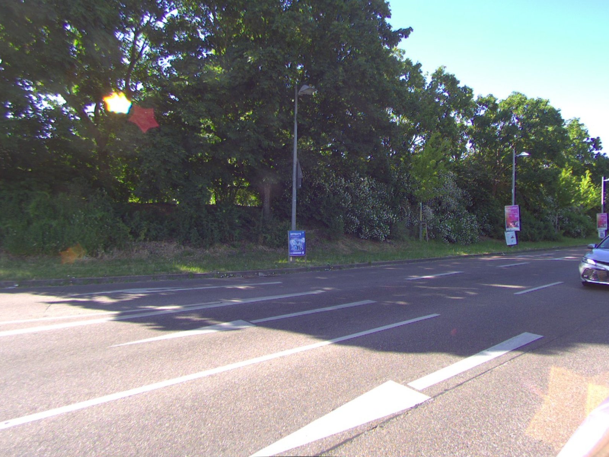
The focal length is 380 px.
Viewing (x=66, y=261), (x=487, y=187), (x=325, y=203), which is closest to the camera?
(x=66, y=261)

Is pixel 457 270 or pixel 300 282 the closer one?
pixel 300 282

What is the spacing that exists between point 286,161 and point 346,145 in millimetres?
2554

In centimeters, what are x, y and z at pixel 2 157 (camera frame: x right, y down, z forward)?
(-1149, -261, 1425)

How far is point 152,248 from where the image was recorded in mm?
13351

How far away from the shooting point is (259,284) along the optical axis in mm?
9610

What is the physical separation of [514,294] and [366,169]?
18.5 metres

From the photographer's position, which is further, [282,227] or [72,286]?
[282,227]

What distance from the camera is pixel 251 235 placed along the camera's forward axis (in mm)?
15931

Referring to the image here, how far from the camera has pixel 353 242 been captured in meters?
19.2

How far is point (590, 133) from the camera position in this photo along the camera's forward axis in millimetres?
47368

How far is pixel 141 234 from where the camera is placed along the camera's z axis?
13555 millimetres

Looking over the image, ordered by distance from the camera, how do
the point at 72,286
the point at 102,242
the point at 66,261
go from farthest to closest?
1. the point at 102,242
2. the point at 66,261
3. the point at 72,286

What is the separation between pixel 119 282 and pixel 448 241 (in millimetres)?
19403

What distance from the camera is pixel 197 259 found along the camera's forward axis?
514 inches

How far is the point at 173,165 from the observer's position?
12.6 metres

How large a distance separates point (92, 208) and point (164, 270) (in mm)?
4266

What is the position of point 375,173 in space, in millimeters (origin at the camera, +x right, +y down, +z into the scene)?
(5034, -3778, 26782)

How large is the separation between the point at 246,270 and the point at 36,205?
721cm

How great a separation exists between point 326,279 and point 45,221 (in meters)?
9.03

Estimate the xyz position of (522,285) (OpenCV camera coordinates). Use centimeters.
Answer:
(560, 139, 975)

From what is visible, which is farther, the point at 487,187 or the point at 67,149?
the point at 487,187

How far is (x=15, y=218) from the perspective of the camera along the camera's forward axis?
11830 millimetres
